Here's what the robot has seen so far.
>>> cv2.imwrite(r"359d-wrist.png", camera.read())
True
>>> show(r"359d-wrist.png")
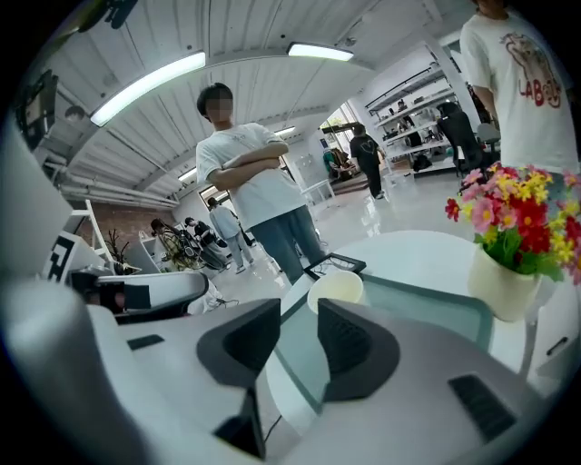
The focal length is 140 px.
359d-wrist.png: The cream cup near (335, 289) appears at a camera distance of 0.2 m.
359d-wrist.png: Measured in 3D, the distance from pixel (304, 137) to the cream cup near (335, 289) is 5.3 m.
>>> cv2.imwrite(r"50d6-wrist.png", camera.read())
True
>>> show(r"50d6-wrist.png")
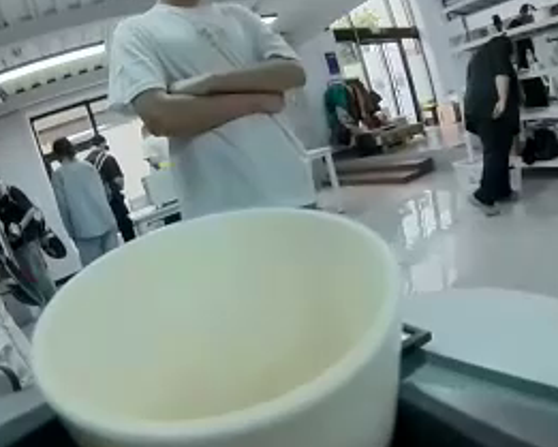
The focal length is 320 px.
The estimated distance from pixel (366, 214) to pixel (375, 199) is 0.5 m.
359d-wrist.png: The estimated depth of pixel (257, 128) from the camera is 0.6 m.
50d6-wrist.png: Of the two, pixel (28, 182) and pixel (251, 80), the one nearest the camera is pixel (251, 80).
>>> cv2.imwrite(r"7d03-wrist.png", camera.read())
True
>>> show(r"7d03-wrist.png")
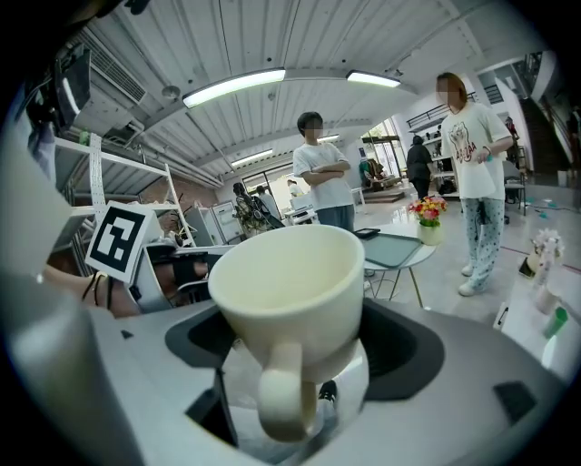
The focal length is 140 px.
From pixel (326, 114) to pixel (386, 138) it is 3.2 m.
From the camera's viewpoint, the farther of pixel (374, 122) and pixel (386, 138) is pixel (386, 138).
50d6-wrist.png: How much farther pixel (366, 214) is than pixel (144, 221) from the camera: 0.9 m.
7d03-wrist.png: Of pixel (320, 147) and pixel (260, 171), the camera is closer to pixel (320, 147).
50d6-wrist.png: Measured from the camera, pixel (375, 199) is 3.5 m away.
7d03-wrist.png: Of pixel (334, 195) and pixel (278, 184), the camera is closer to pixel (334, 195).
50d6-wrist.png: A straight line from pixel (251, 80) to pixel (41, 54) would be 3.5 m long.
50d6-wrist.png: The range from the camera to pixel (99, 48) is 2.7 m.
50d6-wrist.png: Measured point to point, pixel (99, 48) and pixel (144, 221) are 2.0 m apart.
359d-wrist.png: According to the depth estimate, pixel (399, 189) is 2.1 m from the camera.
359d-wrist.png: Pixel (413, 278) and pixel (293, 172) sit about 4.6 m from each other.
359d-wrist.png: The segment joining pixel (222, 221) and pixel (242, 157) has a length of 2.0 m.
